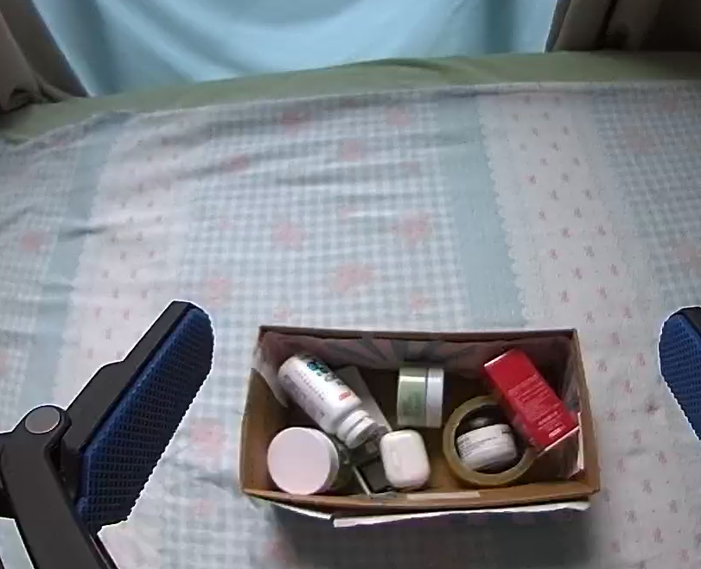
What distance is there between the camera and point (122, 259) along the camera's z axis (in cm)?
72.6

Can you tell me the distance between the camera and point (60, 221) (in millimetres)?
772

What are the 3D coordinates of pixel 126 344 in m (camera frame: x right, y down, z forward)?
(-0.295, 0.092, 0.661)

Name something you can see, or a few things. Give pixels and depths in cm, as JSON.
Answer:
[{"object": "white earbud case", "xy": [406, 458], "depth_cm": 51.4}, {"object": "red carton", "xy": [530, 398], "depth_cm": 48.5}, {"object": "tape roll", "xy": [488, 443], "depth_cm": 49.9}, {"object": "brown cardboard box", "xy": [301, 493], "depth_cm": 49.5}, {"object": "white bottle", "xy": [324, 395], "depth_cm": 52.8}, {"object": "green jar", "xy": [419, 394], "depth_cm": 52.2}]

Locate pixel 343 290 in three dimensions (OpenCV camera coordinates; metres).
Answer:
(-0.009, 0.008, 0.663)

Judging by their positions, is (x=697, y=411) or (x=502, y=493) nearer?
(x=697, y=411)

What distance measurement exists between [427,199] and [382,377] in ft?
0.848

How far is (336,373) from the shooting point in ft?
1.936

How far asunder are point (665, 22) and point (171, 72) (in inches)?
42.61

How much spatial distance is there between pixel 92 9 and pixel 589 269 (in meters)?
1.118

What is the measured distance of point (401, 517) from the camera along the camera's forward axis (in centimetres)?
44.0

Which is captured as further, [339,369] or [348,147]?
[348,147]

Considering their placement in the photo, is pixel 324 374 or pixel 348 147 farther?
pixel 348 147

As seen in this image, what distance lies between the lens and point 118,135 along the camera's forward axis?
83.5 cm

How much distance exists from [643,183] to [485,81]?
30.4 centimetres

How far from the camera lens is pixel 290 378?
1.794ft

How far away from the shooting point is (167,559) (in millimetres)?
523

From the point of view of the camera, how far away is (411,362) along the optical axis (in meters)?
0.558
